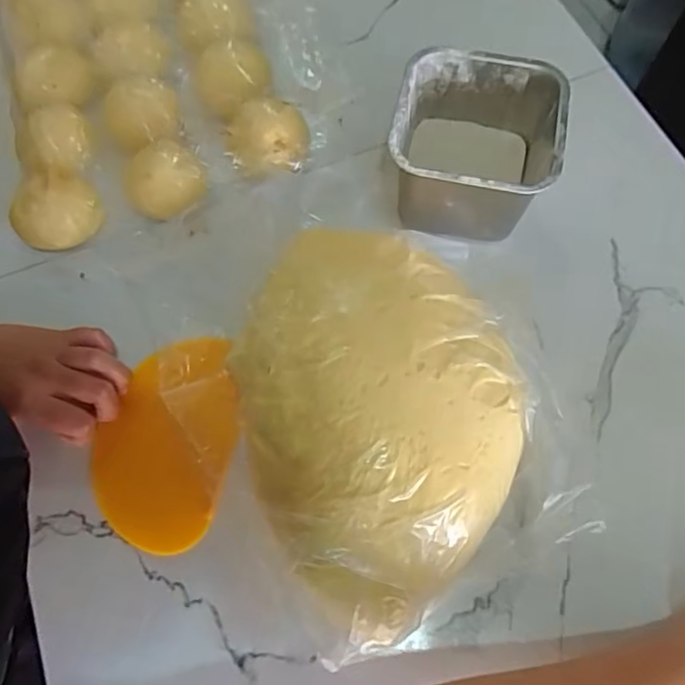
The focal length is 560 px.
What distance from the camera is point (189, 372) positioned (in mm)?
400

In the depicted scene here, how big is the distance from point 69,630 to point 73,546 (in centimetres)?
5.1

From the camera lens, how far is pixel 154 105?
0.474m

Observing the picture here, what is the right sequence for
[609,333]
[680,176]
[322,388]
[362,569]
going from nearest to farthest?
[362,569]
[322,388]
[609,333]
[680,176]

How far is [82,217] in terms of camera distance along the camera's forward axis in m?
0.446

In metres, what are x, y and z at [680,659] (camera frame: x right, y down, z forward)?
(0.187, 0.175, 0.307)

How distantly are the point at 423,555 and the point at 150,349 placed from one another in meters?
0.248

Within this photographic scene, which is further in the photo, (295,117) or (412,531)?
(295,117)

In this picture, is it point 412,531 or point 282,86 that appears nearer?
point 412,531

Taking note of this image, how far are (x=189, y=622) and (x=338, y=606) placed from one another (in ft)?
0.351

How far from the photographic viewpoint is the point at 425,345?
35.1cm

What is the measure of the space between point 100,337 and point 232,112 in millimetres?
221

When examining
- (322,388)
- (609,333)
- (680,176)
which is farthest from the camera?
(680,176)

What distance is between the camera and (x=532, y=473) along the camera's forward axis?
36.9 cm

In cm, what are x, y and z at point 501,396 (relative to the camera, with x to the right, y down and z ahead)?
(10.3, 3.5, 35.9)

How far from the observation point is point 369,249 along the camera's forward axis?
40.8 cm

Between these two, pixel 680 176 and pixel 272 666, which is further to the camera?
pixel 680 176

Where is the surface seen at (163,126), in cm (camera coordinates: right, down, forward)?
(-15.1, -18.3, 46.9)

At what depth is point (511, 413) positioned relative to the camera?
358mm

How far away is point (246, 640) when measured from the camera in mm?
352

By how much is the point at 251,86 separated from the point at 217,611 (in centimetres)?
41.3

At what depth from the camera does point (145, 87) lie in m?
0.477

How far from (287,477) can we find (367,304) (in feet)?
0.400
